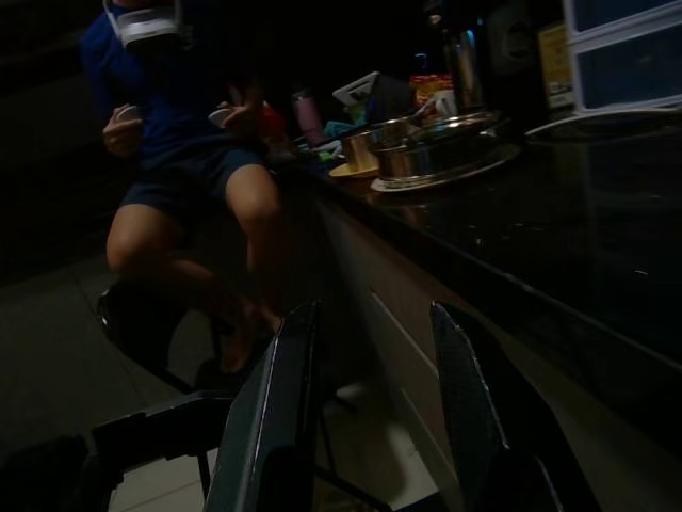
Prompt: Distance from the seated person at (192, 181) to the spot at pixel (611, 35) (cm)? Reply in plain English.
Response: The distance is about 97.0 cm.

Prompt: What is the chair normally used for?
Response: Sitting on

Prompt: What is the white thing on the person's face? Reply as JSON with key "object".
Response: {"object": "VR headset"}

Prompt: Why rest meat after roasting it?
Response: To keep it juicy

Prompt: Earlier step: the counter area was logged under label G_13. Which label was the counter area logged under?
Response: G_13

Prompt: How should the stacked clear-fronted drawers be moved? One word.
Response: Carefully

